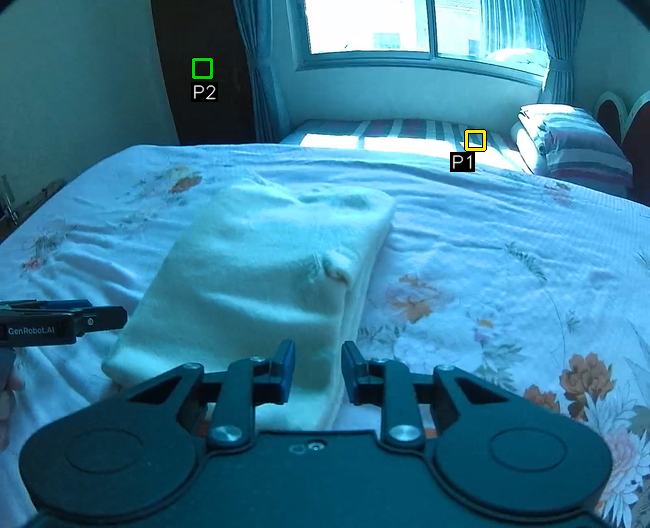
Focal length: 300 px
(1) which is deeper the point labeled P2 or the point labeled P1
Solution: The point labeled P2
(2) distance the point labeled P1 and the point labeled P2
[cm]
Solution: 196.8 cm
